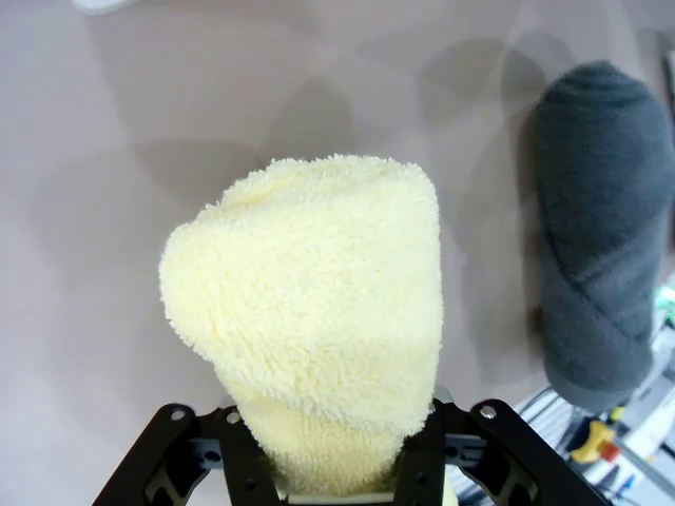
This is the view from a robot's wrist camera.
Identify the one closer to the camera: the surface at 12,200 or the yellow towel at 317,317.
The yellow towel at 317,317.

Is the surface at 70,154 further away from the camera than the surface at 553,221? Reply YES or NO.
NO.

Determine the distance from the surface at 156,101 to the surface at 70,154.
4.3 cm.

